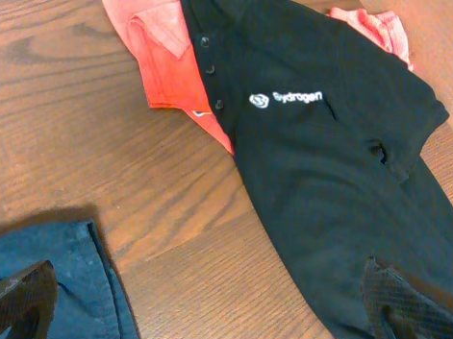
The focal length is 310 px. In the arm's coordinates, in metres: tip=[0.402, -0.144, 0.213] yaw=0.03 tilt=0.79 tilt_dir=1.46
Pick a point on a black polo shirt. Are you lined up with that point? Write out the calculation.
Black polo shirt: pixel (329, 114)
Where the gripper would land if it went straight down: (173, 284)
Error right in the picture ≈ 0.169 m
Error up in the picture ≈ 0.184 m
Picture right, in the arm's axes = (cos(yaw), sin(yaw)) = (cos(0.03), sin(0.03)) = (1.000, 0.030)
Picture up, in the arm's axes = (-sin(yaw), cos(yaw)) = (-0.030, 1.000)
Move = error right * picture right + error up * picture up = 0.169 * (1.000, 0.030) + 0.184 * (-0.030, 1.000) = (0.163, 0.189) m
New position = tip + move = (0.402, -0.144) + (0.163, 0.189) = (0.565, 0.045) m
Length of the move = sqrt(0.163^2 + 0.189^2) = 0.250 m
Lined up (within 0.02 m)? 0.250 >= 0.02, so no
